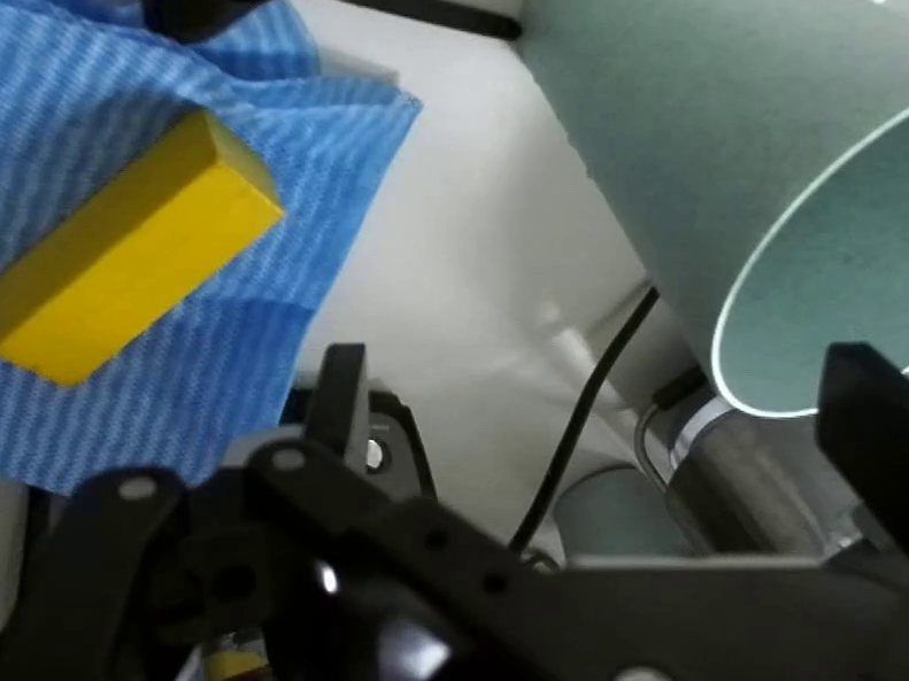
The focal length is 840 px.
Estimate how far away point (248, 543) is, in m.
0.11
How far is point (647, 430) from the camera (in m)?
0.40
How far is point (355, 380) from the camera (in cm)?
13.9
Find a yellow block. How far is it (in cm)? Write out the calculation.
Position in the image: (184, 208)
Edges: (7, 359), (251, 152)
Span in pixels = √((251 − 7)² + (359 − 152)²) = 320 px
True span ≈ 8.6 cm
Distance = focal length × true span ÷ span in pixels = 840 × 8.6 ÷ 320 = 22.6 cm
